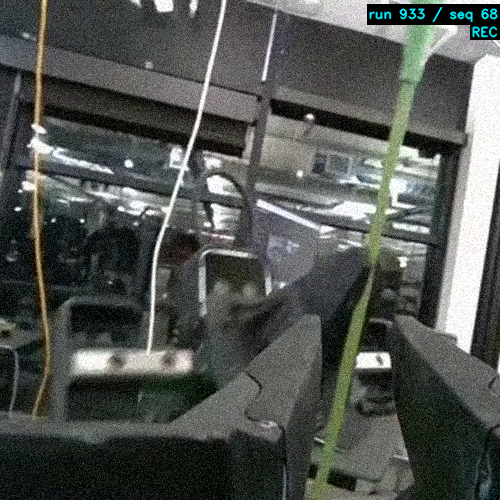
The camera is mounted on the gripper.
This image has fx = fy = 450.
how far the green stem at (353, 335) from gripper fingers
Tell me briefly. Distance from the fingertips to the green stem at (353, 335): 0.054m.
